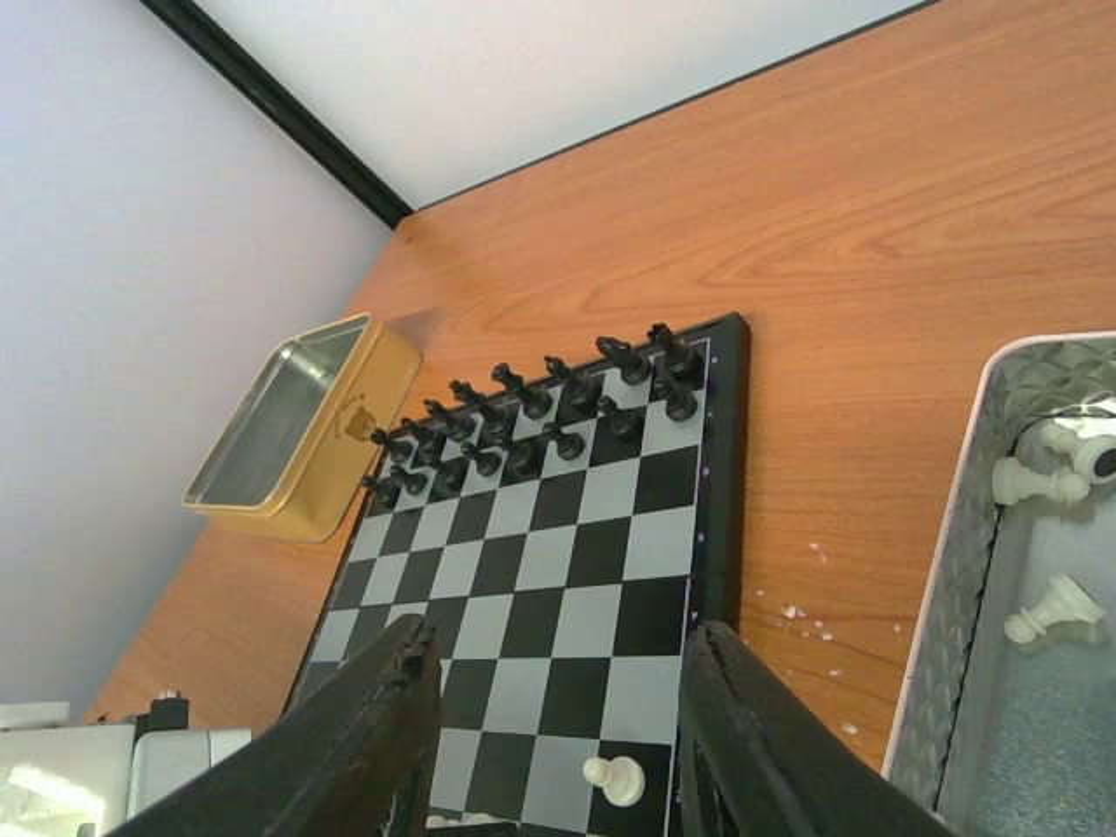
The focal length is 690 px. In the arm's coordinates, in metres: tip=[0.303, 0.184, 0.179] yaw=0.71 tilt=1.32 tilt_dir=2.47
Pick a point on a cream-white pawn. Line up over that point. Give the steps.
Cream-white pawn: at (618, 776)
Going straight down, the gripper lands: below the image
Error right in the image ≈ -0.087 m
Error up in the image ≈ 0.031 m
Image right, in the arm's axes = (cos(yaw), sin(yaw)) = (cos(0.71), sin(0.71)) = (0.758, 0.652)
Image up, in the arm's axes = (-sin(yaw), cos(yaw)) = (-0.652, 0.758)
Move = error right × image right + error up × image up = -0.087 × (0.758, 0.652) + 0.031 × (-0.652, 0.758) = (-0.086, -0.033) m
Target = tip + move = (0.303, 0.184) + (-0.086, -0.033) = (0.217, 0.151) m
Distance to move = √((-0.086)² + (-0.033)²) = 0.092 m
Lined up before the move (within 0.02 m)? 0.092 ≥ 0.02, so no
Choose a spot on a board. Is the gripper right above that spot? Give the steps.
Board: at (564, 576)
Going straight down, the gripper lands: below the image
Error right in the image ≈ -0.114 m
Error up in the image ≈ 0.124 m
Image right, in the arm's axes = (cos(yaw), sin(yaw)) = (cos(0.71), sin(0.71)) = (0.758, 0.652)
Image up, in the arm's axes = (-sin(yaw), cos(yaw)) = (-0.652, 0.758)
Move = error right × image right + error up × image up = -0.114 × (0.758, 0.652) + 0.124 × (-0.652, 0.758) = (-0.167, 0.020) m
Target = tip + move = (0.303, 0.184) + (-0.167, 0.020) = (0.136, 0.204) m
Distance to move = √((-0.167)² + 0.020²) = 0.168 m
Lined up (within 0.02 m)? 0.168 ≥ 0.02, so no
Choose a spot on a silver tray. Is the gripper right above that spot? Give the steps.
Silver tray: at (1001, 745)
Going straight down, the gripper lands: below the image
Error right in the image ≈ 0.031 m
Error up in the image ≈ 0.024 m
Image right, in the arm's axes = (cos(yaw), sin(yaw)) = (cos(0.71), sin(0.71)) = (0.758, 0.652)
Image up, in the arm's axes = (-sin(yaw), cos(yaw)) = (-0.652, 0.758)
Move = error right × image right + error up × image up = 0.031 × (0.758, 0.652) + 0.024 × (-0.652, 0.758) = (0.008, 0.038) m
Target = tip + move = (0.303, 0.184) + (0.008, 0.038) = (0.311, 0.222) m
Distance to move = √(0.008² + 0.038²) = 0.039 m
Lined up (within 0.02 m)? 0.039 ≥ 0.02, so no
